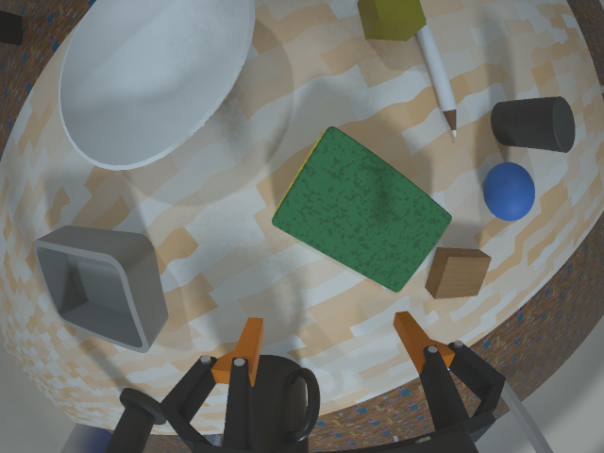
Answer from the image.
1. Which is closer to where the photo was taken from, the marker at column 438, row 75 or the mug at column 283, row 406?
It looks like the marker is nearer.
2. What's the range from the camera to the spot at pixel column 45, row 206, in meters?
Somewhere near 0.164 meters.
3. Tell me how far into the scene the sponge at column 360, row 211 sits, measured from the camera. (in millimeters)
Somewhere near 144 millimeters.
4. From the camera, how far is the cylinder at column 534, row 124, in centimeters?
10.4 centimeters from the camera.
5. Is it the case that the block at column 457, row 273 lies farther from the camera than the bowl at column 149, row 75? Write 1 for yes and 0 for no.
1
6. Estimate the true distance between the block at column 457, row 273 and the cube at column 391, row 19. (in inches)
Around 7.8 inches.
